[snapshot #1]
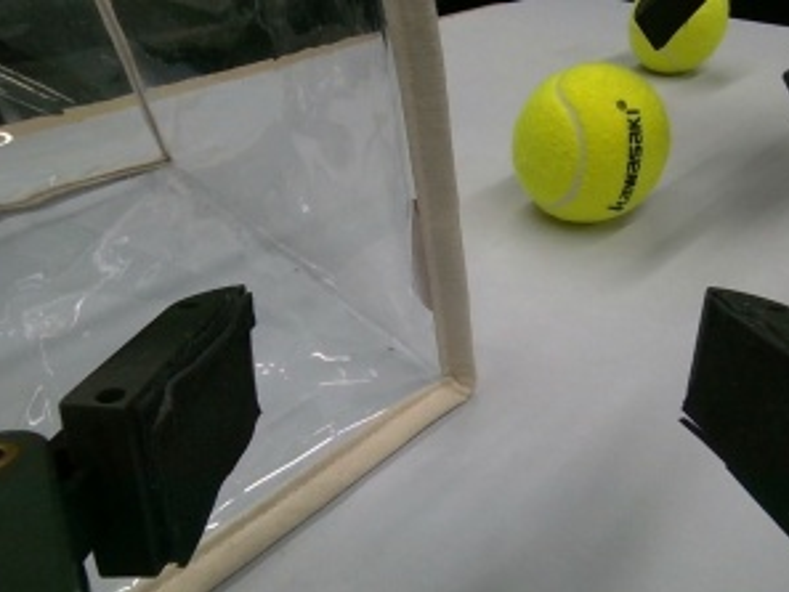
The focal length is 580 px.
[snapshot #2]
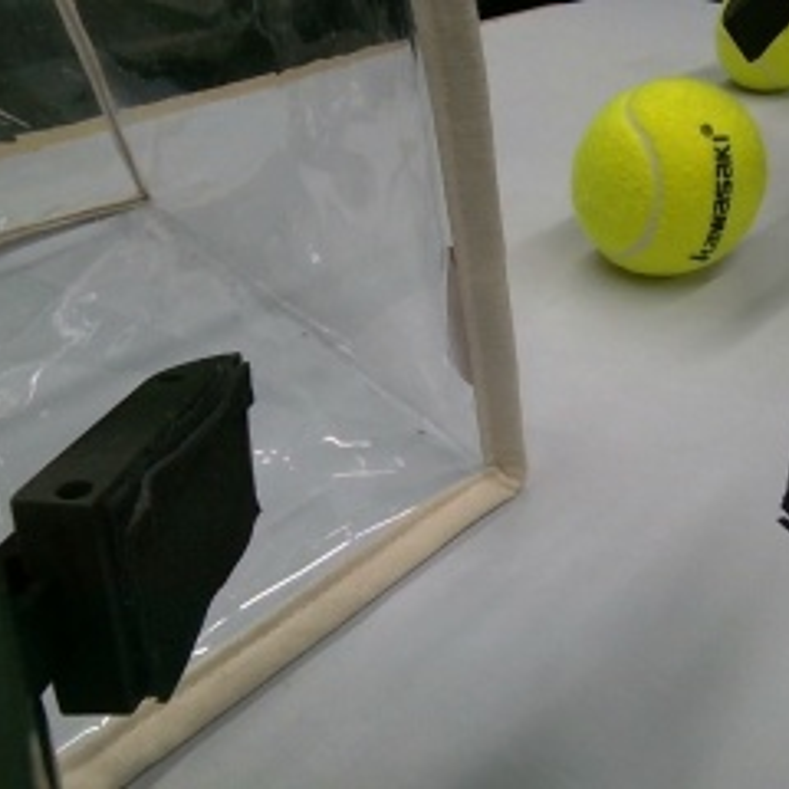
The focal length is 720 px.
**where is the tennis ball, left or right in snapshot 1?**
Right.

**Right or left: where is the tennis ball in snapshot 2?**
Right.

